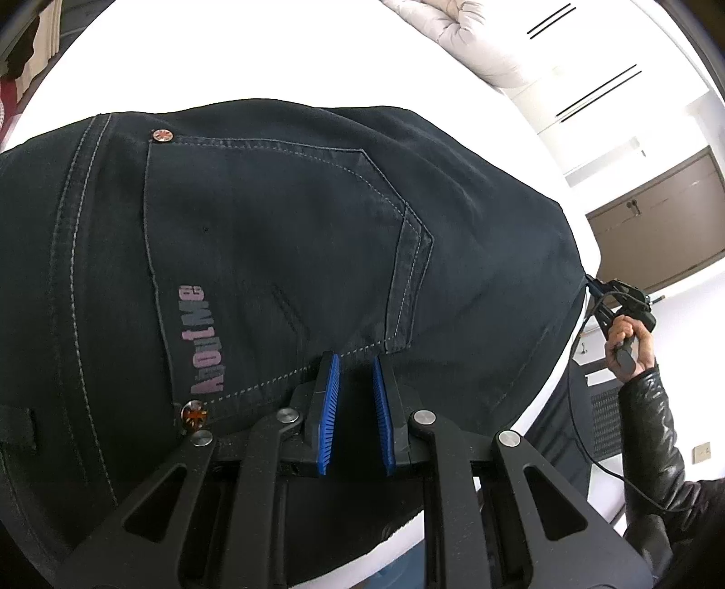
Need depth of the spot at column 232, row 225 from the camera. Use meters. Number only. 0.123
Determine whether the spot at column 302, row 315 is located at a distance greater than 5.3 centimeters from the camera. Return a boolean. true
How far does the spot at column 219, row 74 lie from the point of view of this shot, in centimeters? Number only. 15.7
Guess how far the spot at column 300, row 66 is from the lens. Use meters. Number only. 0.214
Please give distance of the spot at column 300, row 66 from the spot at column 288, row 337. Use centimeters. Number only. 27.6
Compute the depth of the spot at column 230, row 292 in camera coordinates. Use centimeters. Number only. 11.9
